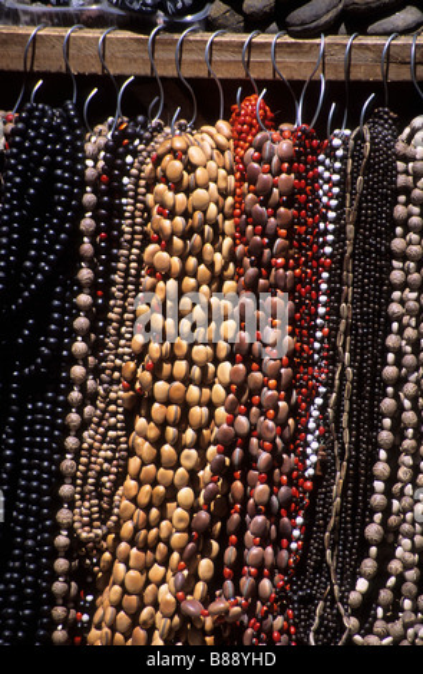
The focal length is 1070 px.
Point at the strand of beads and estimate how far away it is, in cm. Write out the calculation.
Pixel: (251, 385)
Edges: (230, 625), (251, 96)
Size in the image = √((251 − 230)² + (625 − 96)²) = 529 px
True size ≈ 42.6 cm
Distance = focal length × true size / size in the image = 1070 × 42.6 / 529 = 86.2 cm
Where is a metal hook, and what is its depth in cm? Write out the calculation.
Pixel: (181, 72)
Edges: (184, 30), (191, 125)
Size in the image = √((191 − 184)² + (125 − 30)²) = 95 px
True size ≈ 7.9 cm
Distance = focal length × true size / size in the image = 1070 × 7.9 / 95 = 89.0 cm
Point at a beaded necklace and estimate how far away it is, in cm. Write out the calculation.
Pixel: (324, 376)
Edges: (303, 643), (337, 131)
Size in the image = √((337 − 303)² + (643 − 131)²) = 513 px
True size ≈ 41.8 cm
Distance = focal length × true size / size in the image = 1070 × 41.8 / 513 = 87.2 cm
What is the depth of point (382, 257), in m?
0.87
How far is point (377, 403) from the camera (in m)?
0.88
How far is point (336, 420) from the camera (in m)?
0.87
